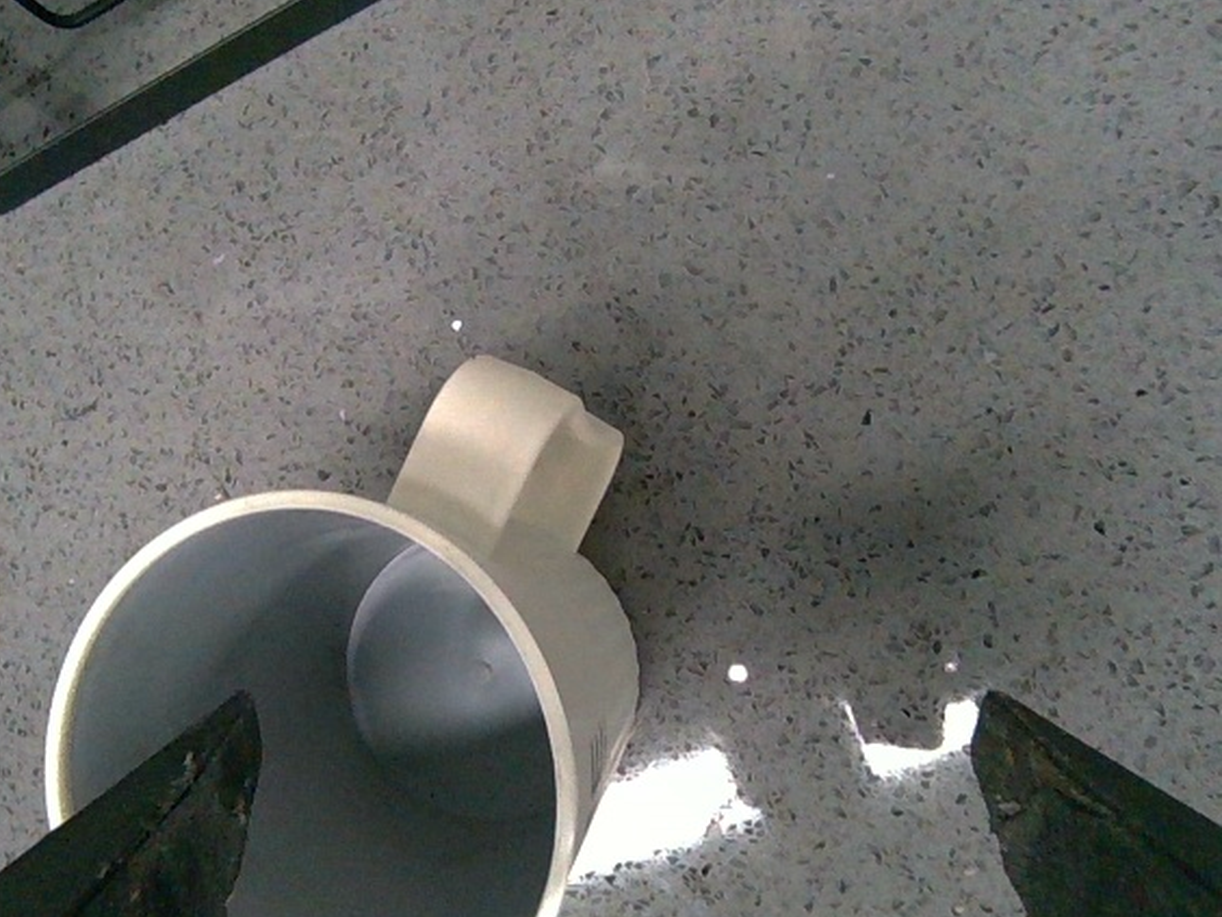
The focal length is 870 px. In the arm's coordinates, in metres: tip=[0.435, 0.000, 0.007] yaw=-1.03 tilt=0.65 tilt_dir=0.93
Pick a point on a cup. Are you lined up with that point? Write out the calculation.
Cup: pixel (425, 640)
Where the gripper would land, going straight down: (685, 646)
Gap right in the image ~ -0.064 m
Gap up in the image ~ -0.001 m
Image right, in the arm's axes = (cos(yaw), sin(yaw)) = (cos(-1.03), sin(-1.03)) = (0.515, -0.857)
Image up, in the arm's axes = (-sin(yaw), cos(yaw)) = (0.857, 0.515)
Move = gap right * image right + gap up * image up = -0.064 * (0.515, -0.857) + (-0.001) * (0.857, 0.515) = (-0.034, 0.054) m
New position = tip + move = (0.435, 0.000) + (-0.034, 0.054) = (0.401, 0.054) m
Distance to move = sqrt((-0.034)**2 + 0.054**2) = 0.064 m
Lined up (within 0.02 m)? 0.064 >= 0.02, so no
